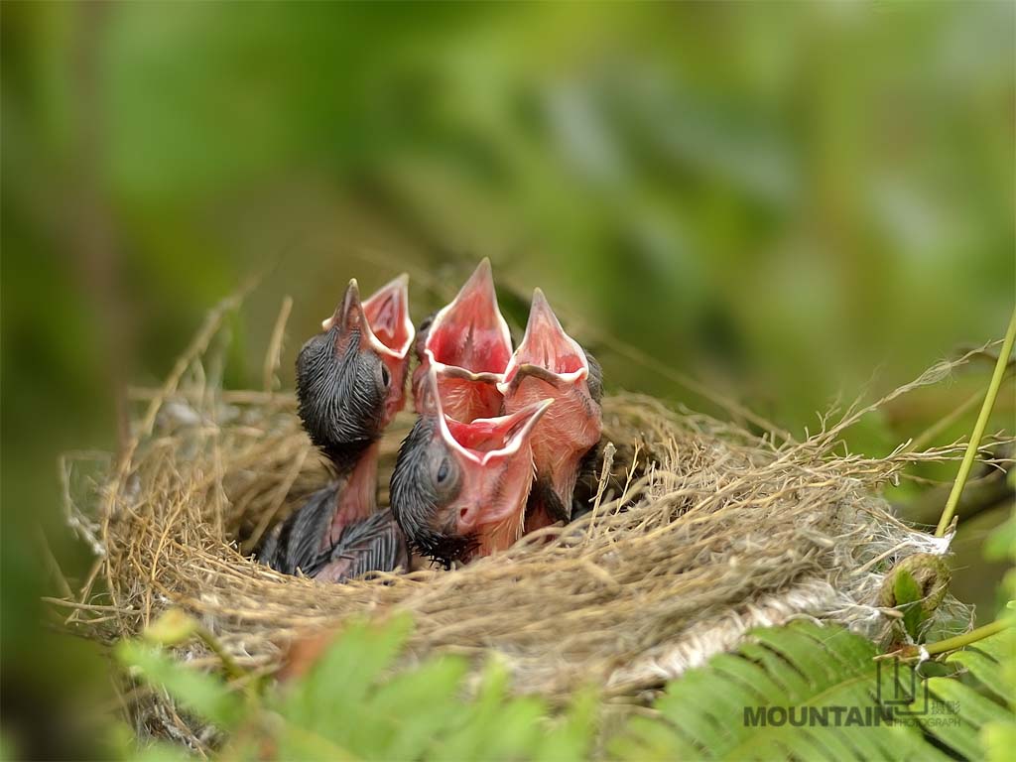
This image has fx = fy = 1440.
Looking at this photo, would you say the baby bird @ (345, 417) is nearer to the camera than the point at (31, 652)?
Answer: Yes
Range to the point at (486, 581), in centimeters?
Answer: Approximately 16.7 centimeters
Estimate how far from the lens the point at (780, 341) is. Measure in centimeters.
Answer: Approximately 21.8 centimeters
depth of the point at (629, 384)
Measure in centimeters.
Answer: Approximately 22.6 centimeters
